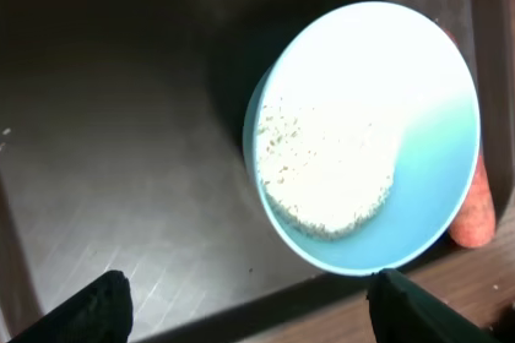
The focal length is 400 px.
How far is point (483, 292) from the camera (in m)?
0.281
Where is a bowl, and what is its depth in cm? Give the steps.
Position in the image: (373, 56)
Edge pixels: (275, 228), (456, 47)
Span in the image = sqrt((456 - 275)^2 + (228 - 47)^2) = 256 px
Physical span ≈ 11.7 cm
Depth = focal length * physical span / span in the image = 400 * 11.7 / 256 = 18.3 cm
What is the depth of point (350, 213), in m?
0.209
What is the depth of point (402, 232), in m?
0.198
